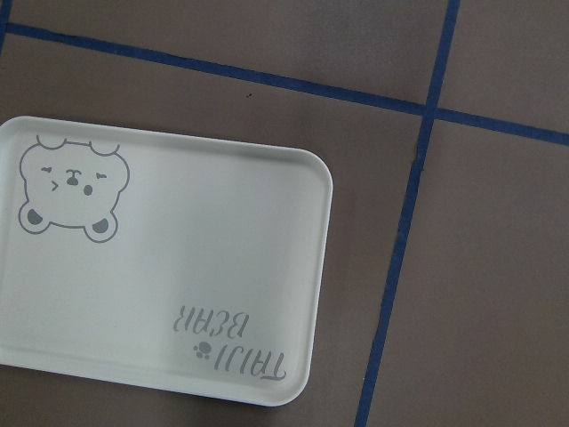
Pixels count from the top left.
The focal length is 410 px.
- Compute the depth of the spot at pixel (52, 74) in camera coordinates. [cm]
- 37.7 centimeters.
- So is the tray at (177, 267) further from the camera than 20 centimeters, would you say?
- Yes.
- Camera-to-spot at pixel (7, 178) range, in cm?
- 37.4 centimeters.
